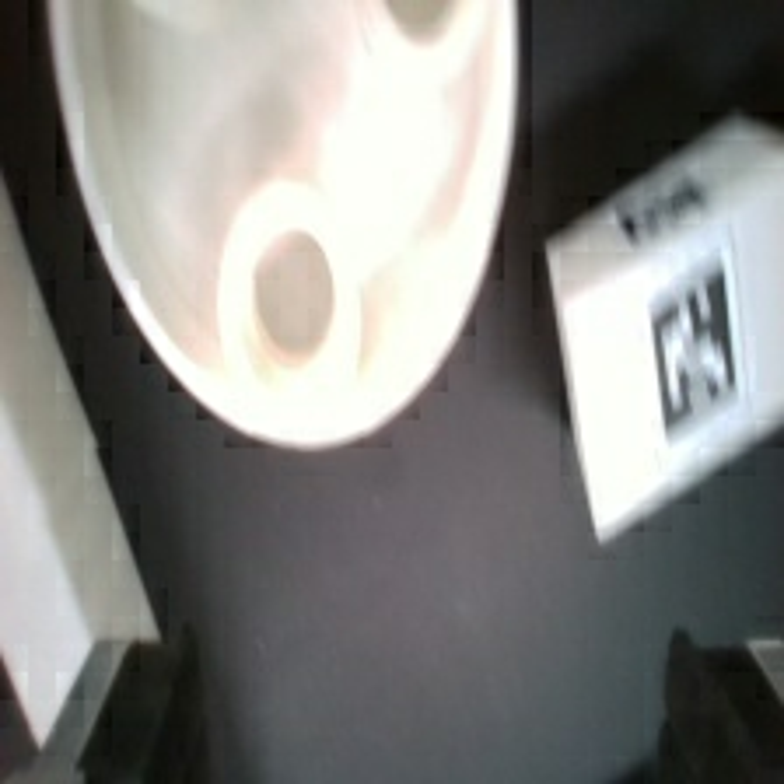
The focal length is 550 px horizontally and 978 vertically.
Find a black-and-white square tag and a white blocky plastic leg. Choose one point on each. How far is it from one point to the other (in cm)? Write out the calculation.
Black-and-white square tag: pixel (691, 327), depth: about 14.0 cm
White blocky plastic leg: pixel (68, 579), depth: about 13.6 cm
Gap in the image plane: about 15.9 cm
Depth gap = 14.0 - 13.6 = 0.4 cm
Straight-line distance = sqrt(gap in the image plane^2 + depth gap^2) = sqrt(15.9^2 + 0.4^2) = 15.9 cm
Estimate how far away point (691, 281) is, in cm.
13.9
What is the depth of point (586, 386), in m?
0.140
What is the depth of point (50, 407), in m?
0.145
